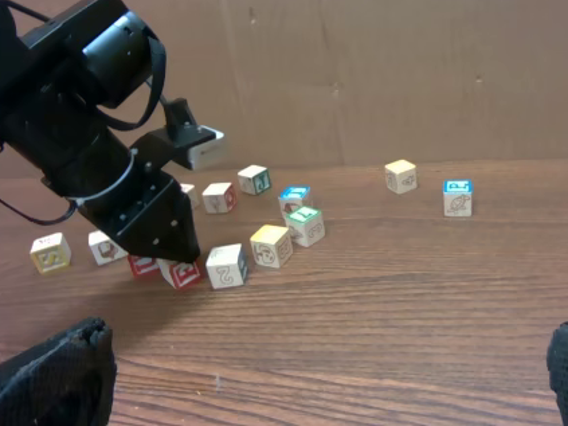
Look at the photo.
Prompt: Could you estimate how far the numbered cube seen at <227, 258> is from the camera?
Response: Around 41 centimeters.

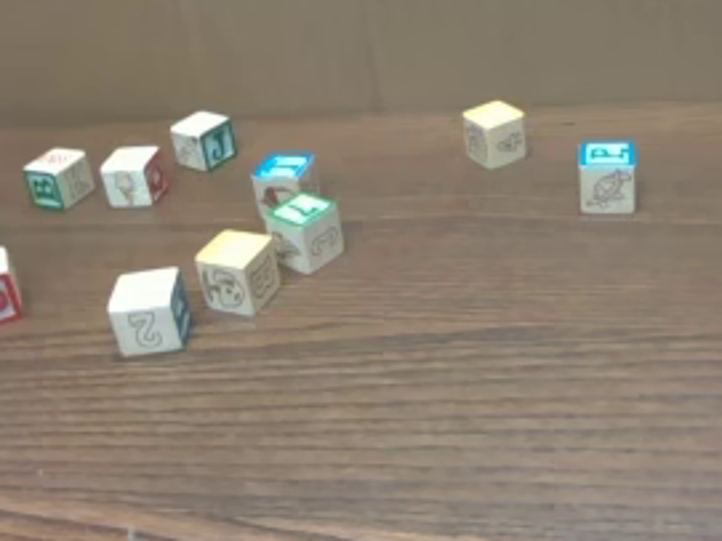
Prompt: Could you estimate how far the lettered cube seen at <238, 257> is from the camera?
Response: Around 43 centimeters.

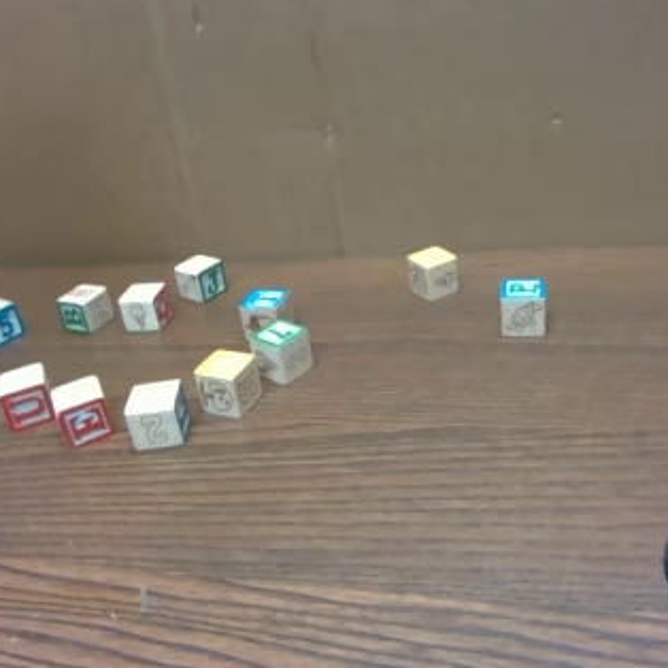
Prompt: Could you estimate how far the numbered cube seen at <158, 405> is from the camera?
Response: Around 41 centimeters.

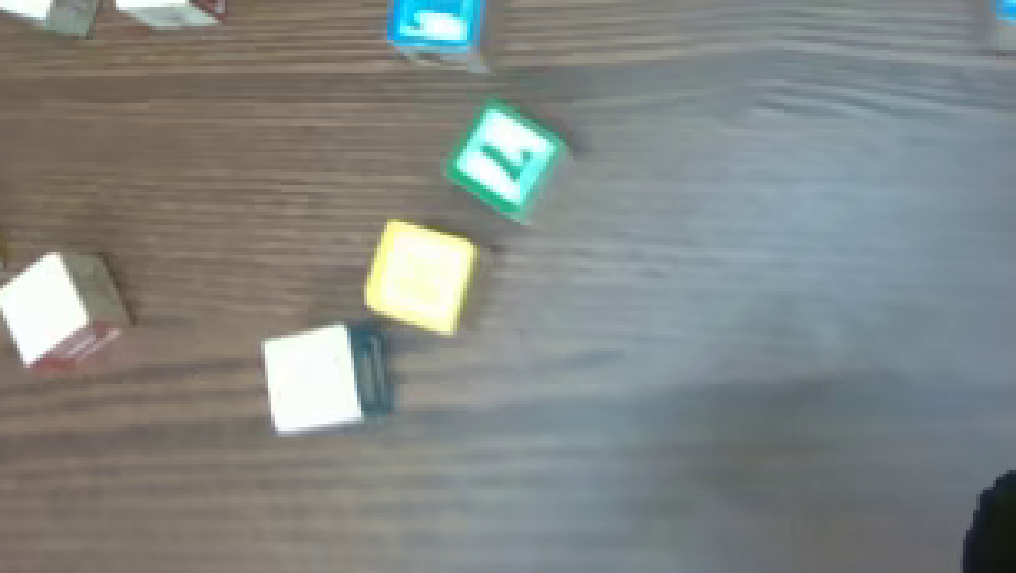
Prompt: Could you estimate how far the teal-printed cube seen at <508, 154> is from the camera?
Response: Around 34 centimeters.

